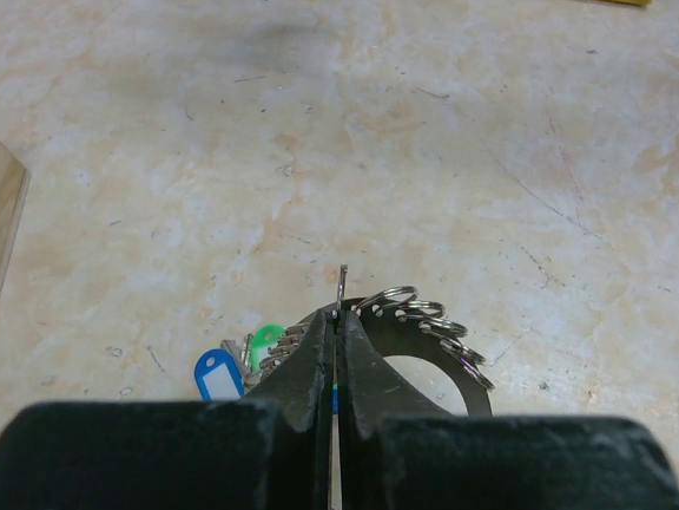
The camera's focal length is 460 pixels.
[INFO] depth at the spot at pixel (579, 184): 28.7 cm
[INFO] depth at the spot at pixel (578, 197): 28.2 cm
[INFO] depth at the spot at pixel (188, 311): 26.5 cm
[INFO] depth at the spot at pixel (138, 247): 29.1 cm
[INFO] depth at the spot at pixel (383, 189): 29.7 cm
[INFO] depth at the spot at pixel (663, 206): 27.5 cm
